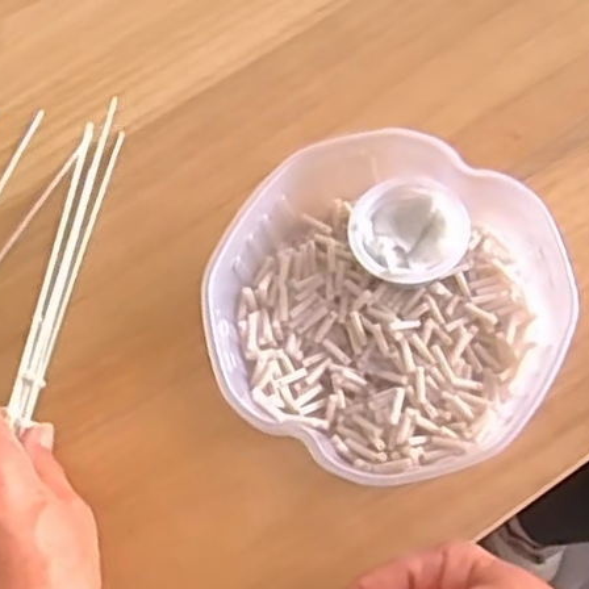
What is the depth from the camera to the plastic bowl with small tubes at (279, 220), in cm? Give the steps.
Edges: (200, 305), (580, 307)
Actual size across the view ≈ 17.8 cm
Size in the image = √((580 − 200)² + (307 − 305)²) = 380 px
Focal length ≈ 830 px
Distance = focal length × actual size ÷ size in the image = 830 × 17.8 ÷ 380 = 38.9 cm
